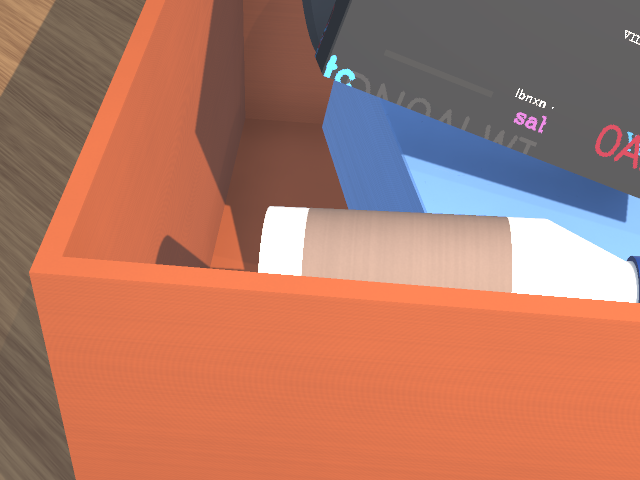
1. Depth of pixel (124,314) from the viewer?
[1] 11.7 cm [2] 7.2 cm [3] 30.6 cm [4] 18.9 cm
3
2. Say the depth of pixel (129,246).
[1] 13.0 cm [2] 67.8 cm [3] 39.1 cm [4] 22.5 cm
3
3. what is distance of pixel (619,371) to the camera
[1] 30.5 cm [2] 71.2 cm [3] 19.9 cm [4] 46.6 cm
1
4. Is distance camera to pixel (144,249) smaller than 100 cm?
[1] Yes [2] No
1
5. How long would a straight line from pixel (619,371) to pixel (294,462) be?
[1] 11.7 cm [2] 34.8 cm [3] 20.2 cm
1
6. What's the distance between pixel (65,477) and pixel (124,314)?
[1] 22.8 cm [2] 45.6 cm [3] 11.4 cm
1
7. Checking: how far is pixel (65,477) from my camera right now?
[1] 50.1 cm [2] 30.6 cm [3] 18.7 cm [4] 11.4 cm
1
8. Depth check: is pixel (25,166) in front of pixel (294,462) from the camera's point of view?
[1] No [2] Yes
1
